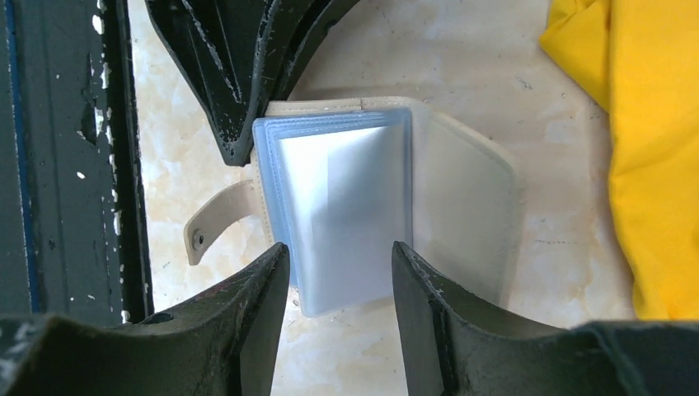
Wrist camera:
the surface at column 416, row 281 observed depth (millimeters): 101
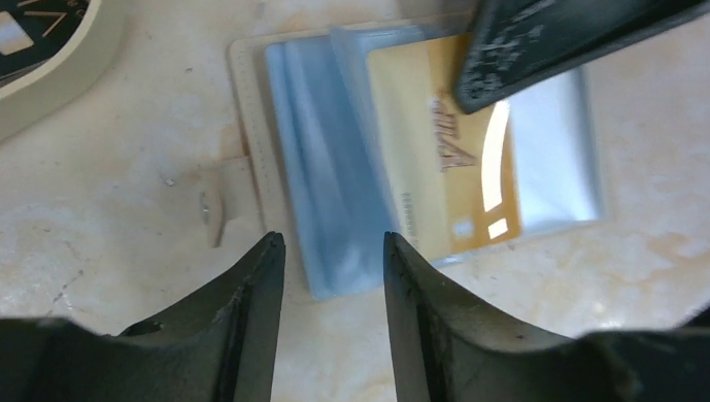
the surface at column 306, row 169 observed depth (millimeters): 167
